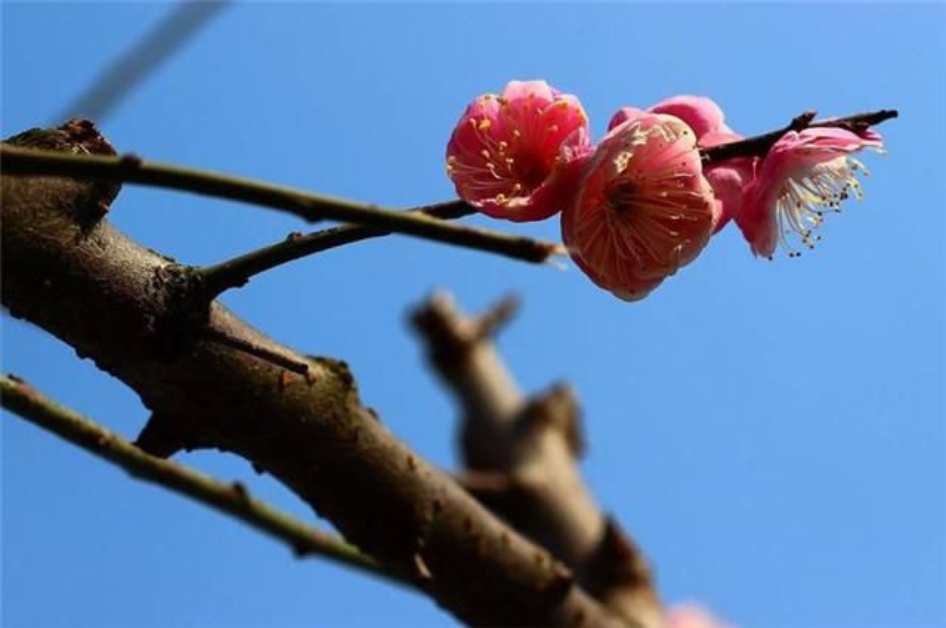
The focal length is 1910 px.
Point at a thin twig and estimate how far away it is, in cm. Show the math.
Pixel: (458, 210)
Edges: (204, 275), (896, 115)
Apparent size = √((896 - 204)² + (275 - 115)²) = 710 px
Actual size ≈ 9.5 cm
Depth = focal length · actual size / apparent size = 1910 · 9.5 / 710 = 25.6 cm
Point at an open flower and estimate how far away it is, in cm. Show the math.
Pixel: (639, 206)
Edges: (611, 290), (670, 115)
Apparent size = √((670 - 611)² + (290 - 115)²) = 185 px
Actual size ≈ 2.6 cm
Depth = focal length · actual size / apparent size = 1910 · 2.6 / 185 = 26.8 cm
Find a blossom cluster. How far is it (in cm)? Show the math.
Pixel: (645, 179)
Edges: (447, 161), (858, 197)
Apparent size = √((858 - 447)² + (197 - 161)²) = 413 px
Actual size ≈ 6.0 cm
Depth = focal length · actual size / apparent size = 1910 · 6.0 / 413 = 27.7 cm
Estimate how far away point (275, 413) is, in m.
0.293
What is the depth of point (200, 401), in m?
0.282
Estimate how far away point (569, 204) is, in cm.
27.0
